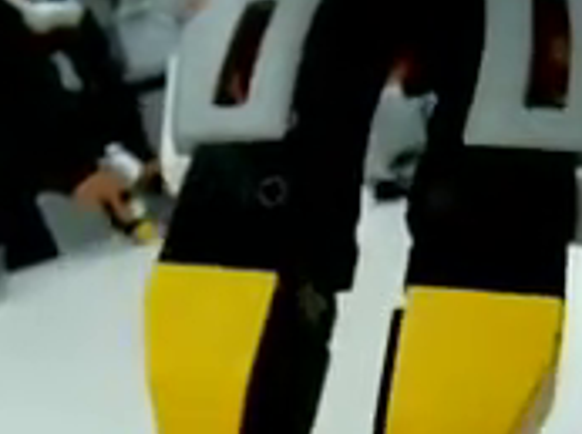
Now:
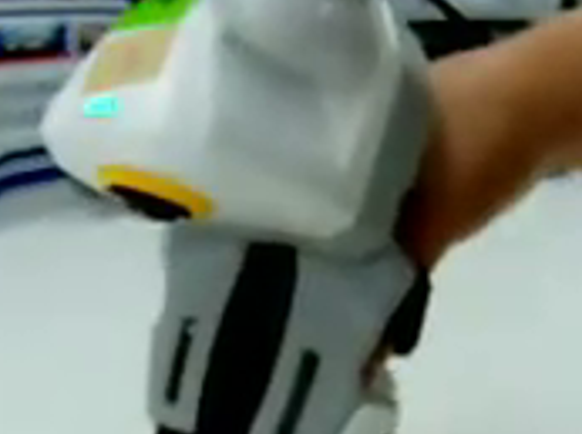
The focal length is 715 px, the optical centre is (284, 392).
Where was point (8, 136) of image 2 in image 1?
out of view
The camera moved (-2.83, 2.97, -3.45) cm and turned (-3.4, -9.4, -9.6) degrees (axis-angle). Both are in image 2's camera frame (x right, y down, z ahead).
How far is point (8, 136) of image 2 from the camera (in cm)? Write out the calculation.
Same point in image 1: out of view, so can't triangulate
Depth ≈ 222.2 cm
